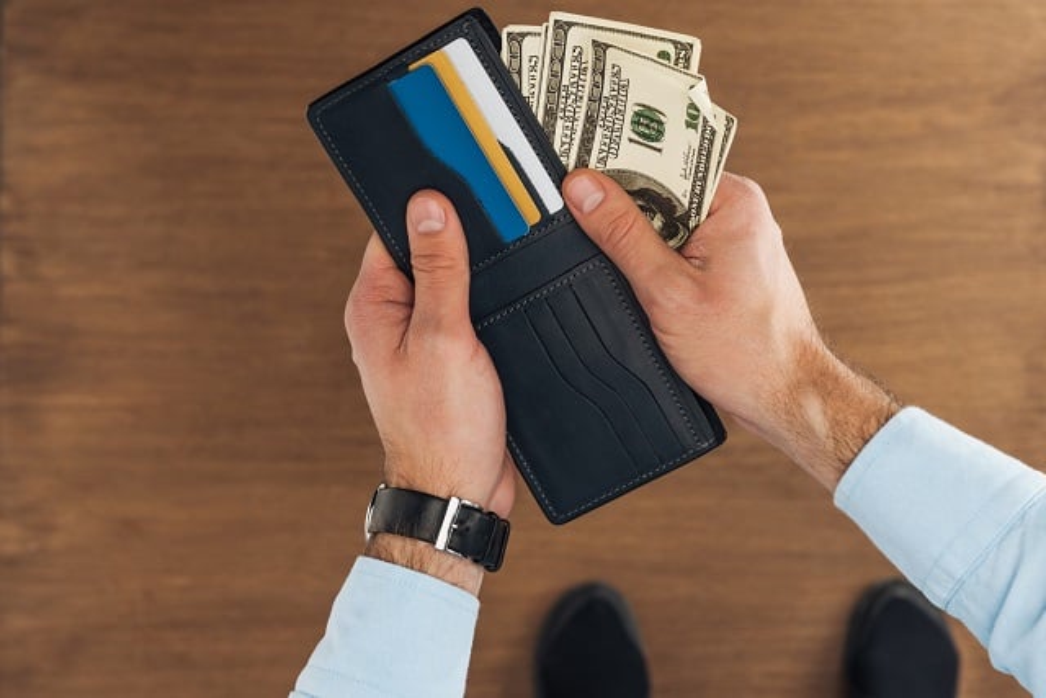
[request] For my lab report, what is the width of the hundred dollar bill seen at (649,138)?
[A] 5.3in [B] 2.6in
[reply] [B]
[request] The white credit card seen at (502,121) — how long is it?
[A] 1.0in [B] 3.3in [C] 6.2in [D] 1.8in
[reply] [B]
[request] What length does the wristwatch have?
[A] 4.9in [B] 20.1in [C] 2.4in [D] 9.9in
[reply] [C]
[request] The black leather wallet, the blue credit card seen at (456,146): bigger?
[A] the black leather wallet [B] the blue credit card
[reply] [A]
